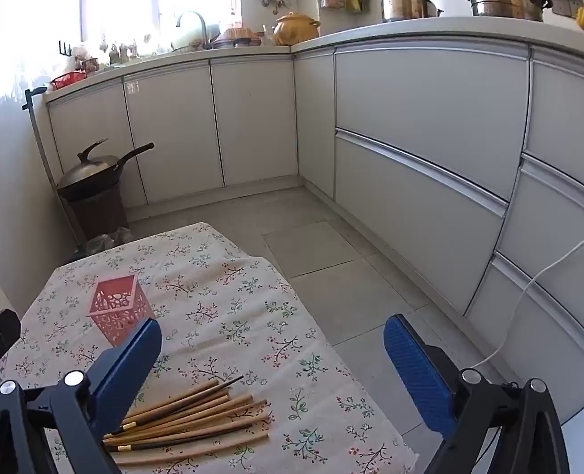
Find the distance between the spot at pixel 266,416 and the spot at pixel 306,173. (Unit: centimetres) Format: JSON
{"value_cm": 124.5}
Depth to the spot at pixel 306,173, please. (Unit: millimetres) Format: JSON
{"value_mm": 1399}
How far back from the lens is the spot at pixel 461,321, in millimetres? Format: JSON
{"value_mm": 654}
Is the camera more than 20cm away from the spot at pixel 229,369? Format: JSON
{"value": true}
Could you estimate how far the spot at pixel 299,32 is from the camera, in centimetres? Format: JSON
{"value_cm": 103.2}
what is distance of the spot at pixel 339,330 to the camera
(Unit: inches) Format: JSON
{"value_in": 28.5}
